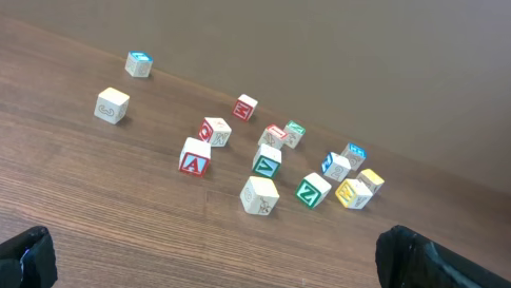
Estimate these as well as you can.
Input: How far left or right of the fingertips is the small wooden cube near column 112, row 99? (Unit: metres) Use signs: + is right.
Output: -0.131
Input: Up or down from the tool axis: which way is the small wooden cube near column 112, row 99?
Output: down
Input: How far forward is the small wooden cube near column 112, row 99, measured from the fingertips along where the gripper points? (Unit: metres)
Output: 0.307
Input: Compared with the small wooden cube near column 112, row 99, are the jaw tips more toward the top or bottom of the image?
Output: bottom
